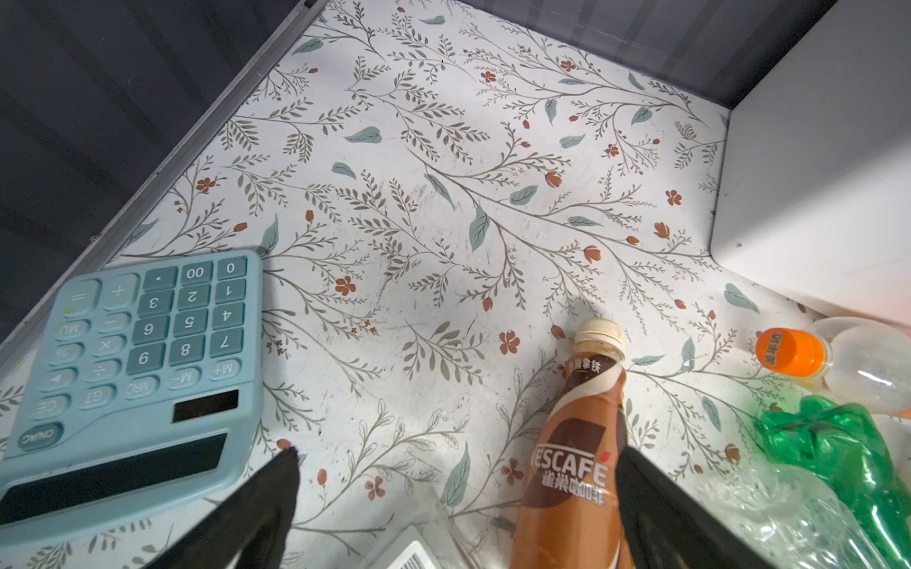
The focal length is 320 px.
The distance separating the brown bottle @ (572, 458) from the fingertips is 4.2 in.
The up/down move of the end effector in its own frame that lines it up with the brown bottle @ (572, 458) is 2.6 in down.
